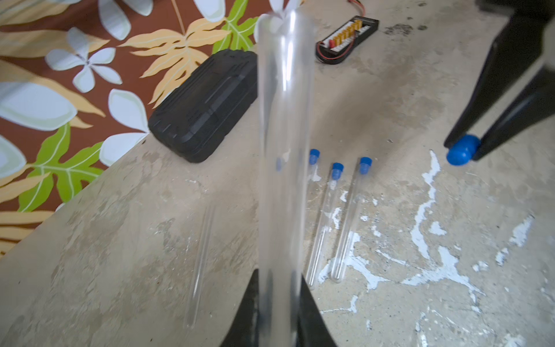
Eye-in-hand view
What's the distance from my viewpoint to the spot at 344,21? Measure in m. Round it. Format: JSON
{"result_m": 0.51}
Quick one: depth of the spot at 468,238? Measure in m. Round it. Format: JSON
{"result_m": 0.22}
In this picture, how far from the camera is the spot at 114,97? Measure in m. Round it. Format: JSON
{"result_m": 0.41}
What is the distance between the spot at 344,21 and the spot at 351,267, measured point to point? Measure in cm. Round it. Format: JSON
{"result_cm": 56}
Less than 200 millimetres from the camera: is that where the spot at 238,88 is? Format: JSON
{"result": false}
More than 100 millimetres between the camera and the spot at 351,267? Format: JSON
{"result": true}
